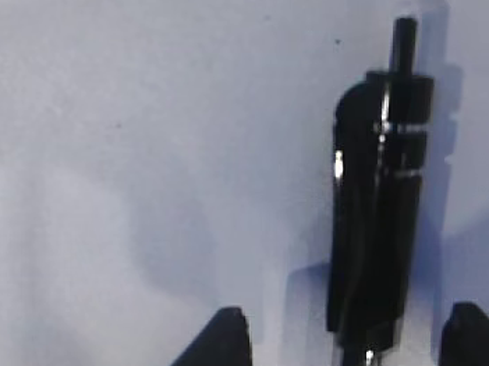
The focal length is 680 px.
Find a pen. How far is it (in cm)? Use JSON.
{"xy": [382, 117], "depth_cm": 10.7}
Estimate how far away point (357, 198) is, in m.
0.11
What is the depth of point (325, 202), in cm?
12.5
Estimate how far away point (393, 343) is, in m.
0.12
